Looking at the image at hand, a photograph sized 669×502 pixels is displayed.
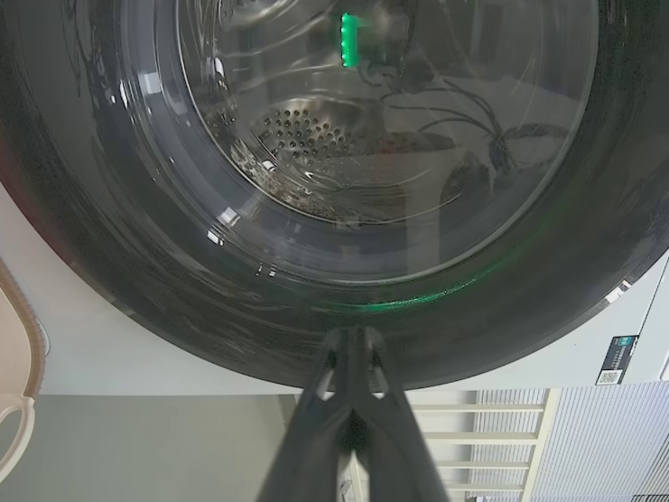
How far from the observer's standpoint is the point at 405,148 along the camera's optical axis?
1.186 ft

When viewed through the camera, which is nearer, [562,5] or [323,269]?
[562,5]

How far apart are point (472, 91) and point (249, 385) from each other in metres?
0.332

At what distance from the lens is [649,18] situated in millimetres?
251

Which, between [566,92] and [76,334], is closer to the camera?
[566,92]

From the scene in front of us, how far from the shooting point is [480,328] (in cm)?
35.2

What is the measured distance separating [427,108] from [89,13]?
9.20 inches

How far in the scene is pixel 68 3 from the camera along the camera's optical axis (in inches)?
11.10

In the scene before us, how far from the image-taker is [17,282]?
40.5 cm

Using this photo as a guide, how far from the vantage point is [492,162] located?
1.128 feet

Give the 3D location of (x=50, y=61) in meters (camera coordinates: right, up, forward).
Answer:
(-0.177, 0.118, 0.290)

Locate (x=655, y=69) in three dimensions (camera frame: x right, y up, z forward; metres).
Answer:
(0.188, 0.106, 0.257)

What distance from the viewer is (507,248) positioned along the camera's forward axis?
342mm

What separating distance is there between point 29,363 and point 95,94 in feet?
0.906

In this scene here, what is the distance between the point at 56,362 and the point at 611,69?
538mm

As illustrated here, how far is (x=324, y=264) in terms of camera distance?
387mm

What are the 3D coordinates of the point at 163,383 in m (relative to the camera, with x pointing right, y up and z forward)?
(-0.176, -0.137, 0.449)

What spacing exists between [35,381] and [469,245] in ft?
1.396

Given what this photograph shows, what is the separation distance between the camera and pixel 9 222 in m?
0.378

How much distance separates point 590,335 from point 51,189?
458 mm
